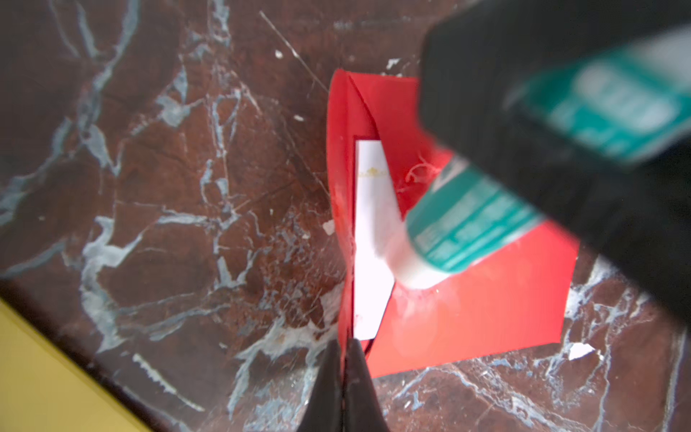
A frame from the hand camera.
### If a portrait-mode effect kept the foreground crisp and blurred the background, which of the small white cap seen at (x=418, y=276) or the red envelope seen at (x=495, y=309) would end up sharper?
the small white cap

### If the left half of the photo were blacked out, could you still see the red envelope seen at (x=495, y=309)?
yes

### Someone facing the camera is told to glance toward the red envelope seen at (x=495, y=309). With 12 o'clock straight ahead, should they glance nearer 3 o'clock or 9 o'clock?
9 o'clock

